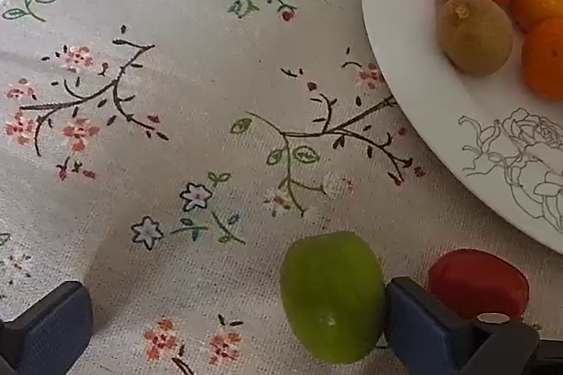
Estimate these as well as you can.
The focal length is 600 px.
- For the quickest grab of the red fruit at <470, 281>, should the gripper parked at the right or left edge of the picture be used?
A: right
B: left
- A
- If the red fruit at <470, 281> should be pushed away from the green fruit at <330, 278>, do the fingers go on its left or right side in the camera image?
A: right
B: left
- B
